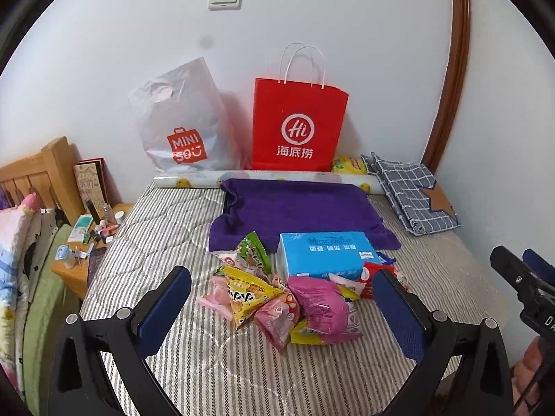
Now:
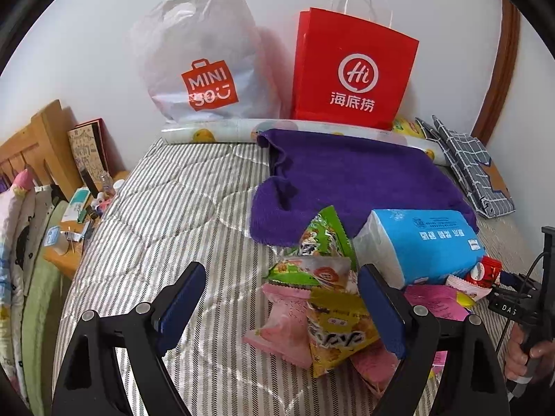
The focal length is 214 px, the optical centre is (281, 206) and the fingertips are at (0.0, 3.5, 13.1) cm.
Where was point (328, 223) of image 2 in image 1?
[252, 242]
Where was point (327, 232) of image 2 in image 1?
[247, 246]
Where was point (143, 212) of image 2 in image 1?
[143, 235]
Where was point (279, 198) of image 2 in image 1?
[228, 228]
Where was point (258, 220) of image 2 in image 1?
[212, 241]
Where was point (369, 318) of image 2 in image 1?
[259, 287]
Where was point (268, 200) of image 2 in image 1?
[219, 229]
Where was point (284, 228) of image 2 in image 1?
[227, 245]
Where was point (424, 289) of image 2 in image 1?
[304, 281]
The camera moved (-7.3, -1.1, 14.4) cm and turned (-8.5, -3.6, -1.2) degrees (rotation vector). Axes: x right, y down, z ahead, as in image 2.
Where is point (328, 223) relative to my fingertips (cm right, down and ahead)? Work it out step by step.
In image 1: (252, 242)
Lens distortion: small
Without the rotation = (252, 242) rotated by (8.5, 3.6, 1.2) degrees = (266, 209)
Disparity in x = 266 - 328 = -62 px
Pixels from centre = 266 - 281 = -15 px
Depth = (focal length * move right - pixels from centre * move ahead) / disparity = (214 * (-7.3) - (-15) * 14.4) / (-62) = (-1562.2 - (-216)) / (-62) = -1346.2 / (-62) = 21.7 cm
Right of the camera = (x - centre x) * depth / focal length = (328 - 281) * 21.7 / 214 = 4.8 cm
Down from the camera = (y - centre y) * depth / focal length = (223 - 206) * 21.7 / 214 = 1.7 cm
From the fingertips = (right, down, depth) - fingertips = (4.8, 1.7, 21.7) - (0.0, 3.5, 13.1) = (4.8, -1.8, 8.6) cm
Between the fingers? no
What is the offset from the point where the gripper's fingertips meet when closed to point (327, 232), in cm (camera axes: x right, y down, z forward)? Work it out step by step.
In image 1: (247, 246)
Lens distortion: small
Without the rotation = (247, 246) rotated by (8.5, 3.6, 1.2) degrees = (261, 213)
Disparity in x = 261 - 327 = -66 px
Pixels from centre = 261 - 281 = -20 px
Depth = (focal length * move right - pixels from centre * move ahead) / disparity = (214 * (-7.3) - (-20) * 14.4) / (-66) = (-1562.2 - (-288)) / (-66) = -1274.2 / (-66) = 19.3 cm
Right of the camera = (x - centre x) * depth / focal length = (327 - 281) * 19.3 / 214 = 4.1 cm
Down from the camera = (y - centre y) * depth / focal length = (232 - 206) * 19.3 / 214 = 2.3 cm
From the fingertips = (right, down, depth) - fingertips = (4.1, 2.3, 19.3) - (0.0, 3.5, 13.1) = (4.1, -1.2, 6.2) cm
Between the fingers? no
